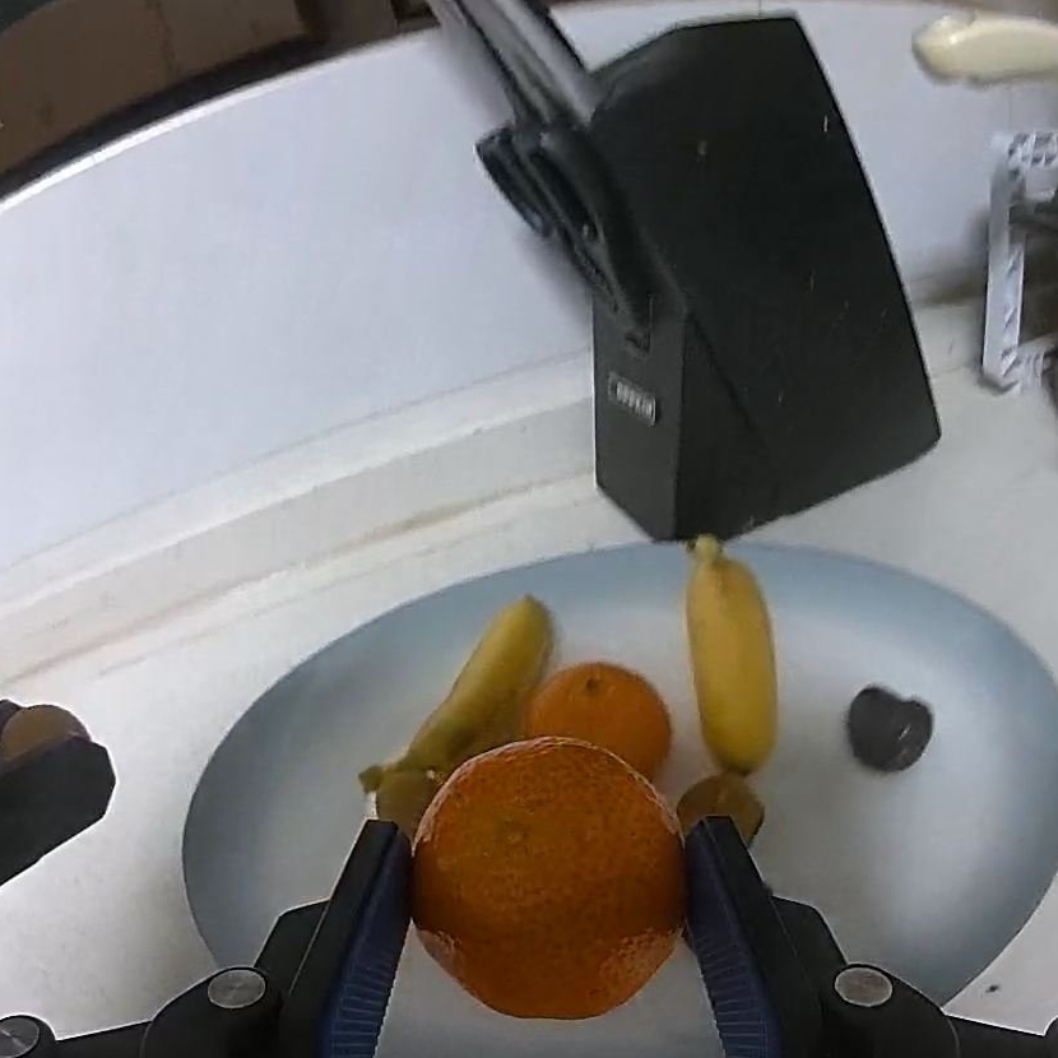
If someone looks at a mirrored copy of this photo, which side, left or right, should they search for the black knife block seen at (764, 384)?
Left
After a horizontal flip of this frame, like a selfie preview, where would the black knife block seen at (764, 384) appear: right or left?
Left
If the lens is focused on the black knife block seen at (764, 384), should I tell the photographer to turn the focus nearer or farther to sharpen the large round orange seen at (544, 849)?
Nearer
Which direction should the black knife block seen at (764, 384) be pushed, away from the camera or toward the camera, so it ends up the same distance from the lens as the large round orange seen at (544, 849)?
Toward the camera
